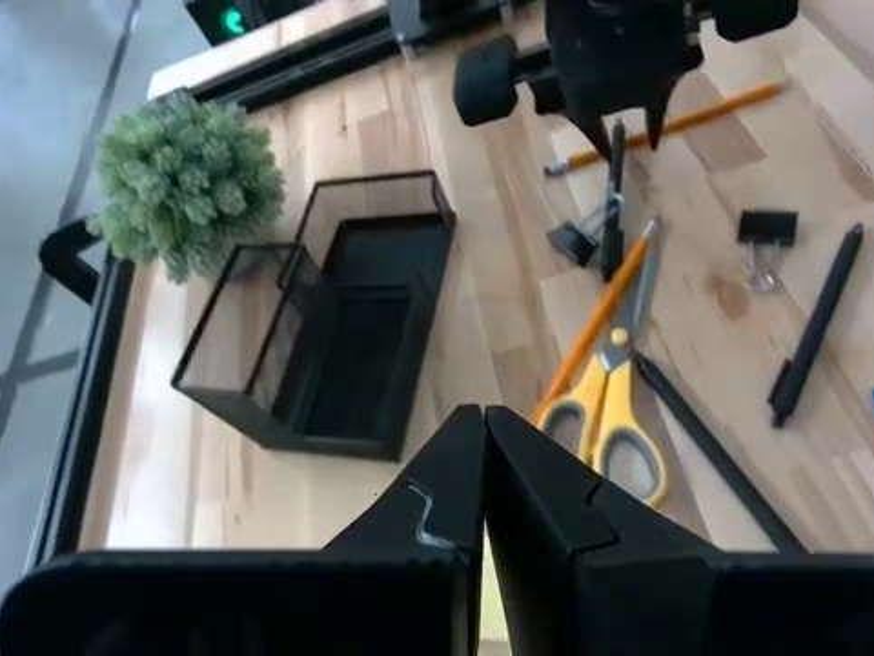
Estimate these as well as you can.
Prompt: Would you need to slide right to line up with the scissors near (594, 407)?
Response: yes

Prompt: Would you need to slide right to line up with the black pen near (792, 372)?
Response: yes

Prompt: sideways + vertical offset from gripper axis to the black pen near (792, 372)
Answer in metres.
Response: right: 0.182 metres, then down: 0.074 metres

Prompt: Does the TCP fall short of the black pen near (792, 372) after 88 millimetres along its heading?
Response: yes

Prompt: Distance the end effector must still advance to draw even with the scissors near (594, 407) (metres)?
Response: 0.213 metres

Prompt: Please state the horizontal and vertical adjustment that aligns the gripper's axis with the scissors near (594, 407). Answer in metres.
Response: right: 0.080 metres, then down: 0.102 metres

